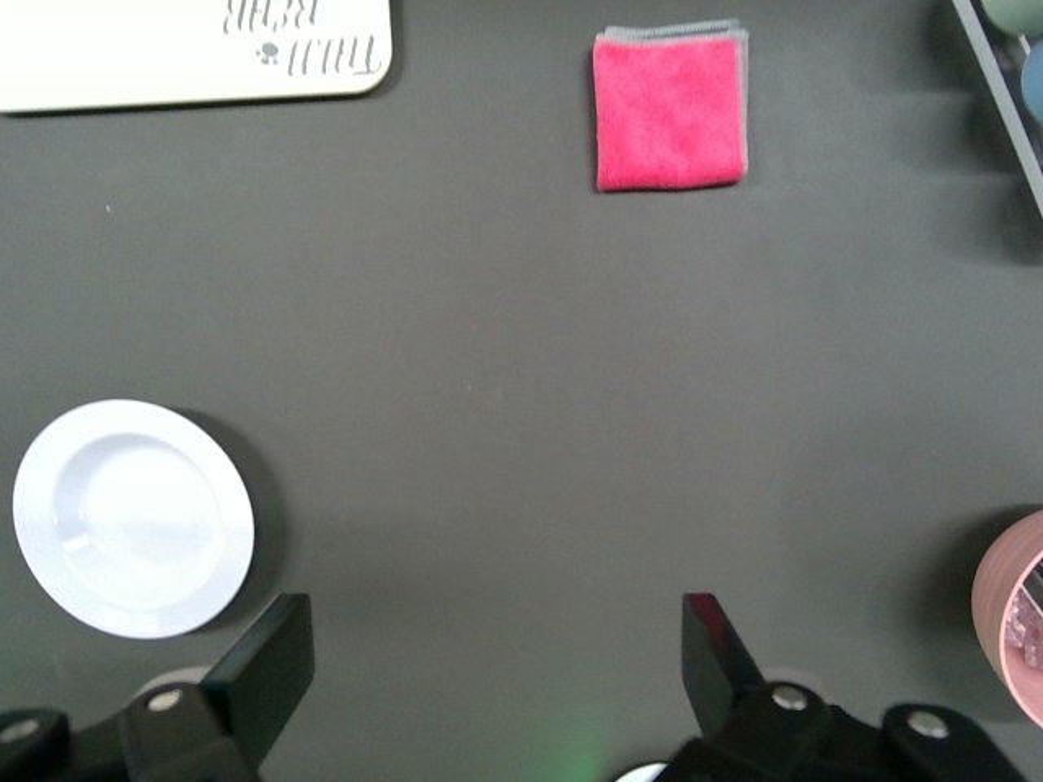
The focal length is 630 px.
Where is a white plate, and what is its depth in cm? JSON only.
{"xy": [131, 518], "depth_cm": 58.1}
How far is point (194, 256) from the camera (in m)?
0.552
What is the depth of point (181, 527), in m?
0.578
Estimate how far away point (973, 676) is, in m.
0.567
